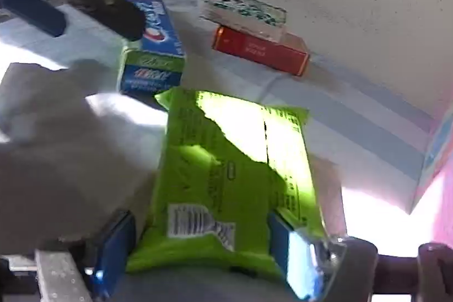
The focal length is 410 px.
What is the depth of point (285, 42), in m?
0.35
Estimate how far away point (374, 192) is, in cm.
24.6
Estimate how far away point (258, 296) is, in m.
0.15
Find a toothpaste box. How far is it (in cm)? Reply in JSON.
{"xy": [151, 65], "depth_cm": 24.8}
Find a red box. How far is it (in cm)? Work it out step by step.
Pixel: (289, 55)
Edges: (216, 30), (308, 59)
Apparent size = √((308 − 216)² + (59 − 30)²) = 96 px
Physical size ≈ 8.3 cm
Distance = focal length × physical size / apparent size = 410 × 8.3 / 96 = 35.4 cm
